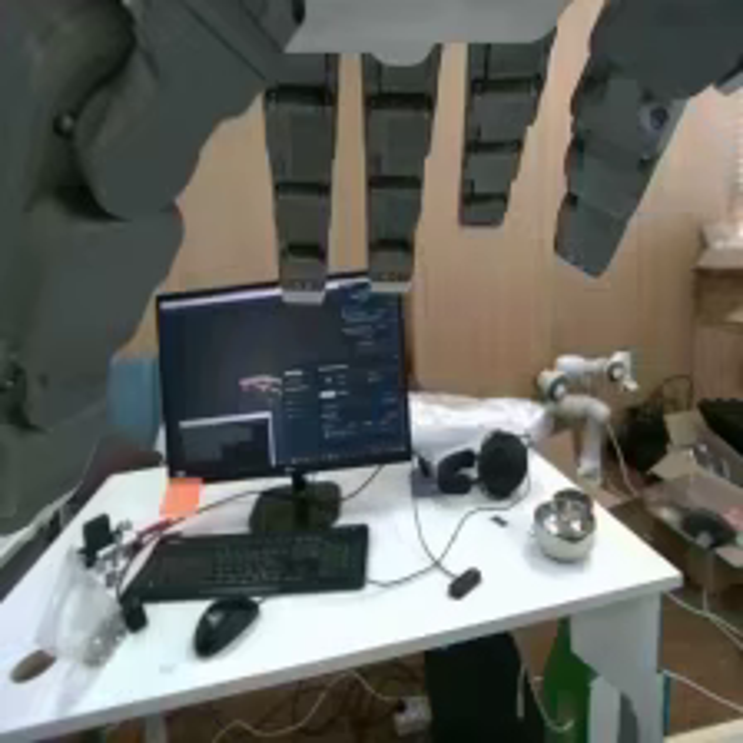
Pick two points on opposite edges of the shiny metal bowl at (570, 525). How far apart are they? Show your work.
Physical size: about 11.4 cm
Edge pixels: (532, 525), (595, 525)
Size in pixels = 595 - 532 = 63 px
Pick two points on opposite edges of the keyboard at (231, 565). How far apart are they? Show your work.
Physical size: about 43.8 cm
Edge pixels: (139, 572), (367, 556)
Size in pixels = sqrt((367 - 139)^2 + (572 - 556)^2) = 229 px
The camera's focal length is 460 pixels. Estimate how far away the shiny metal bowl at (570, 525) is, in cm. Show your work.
Distance = focal length * physical size / size in pixels = 460 * 11.4 / 63 = 83.2 cm
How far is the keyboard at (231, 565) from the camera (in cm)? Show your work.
Distance = focal length * physical size / size in pixels = 460 * 43.8 / 229 = 88.0 cm
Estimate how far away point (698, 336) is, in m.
3.02
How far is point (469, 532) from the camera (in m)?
0.92
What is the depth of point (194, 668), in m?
0.67
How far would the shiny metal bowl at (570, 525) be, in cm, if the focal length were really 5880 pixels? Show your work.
Distance = focal length * physical size / size in pixels = 5880 * 11.4 / 63 = 1064.0 cm
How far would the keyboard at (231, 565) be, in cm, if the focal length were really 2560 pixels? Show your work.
Distance = focal length * physical size / size in pixels = 2560 * 43.8 / 229 = 489.6 cm
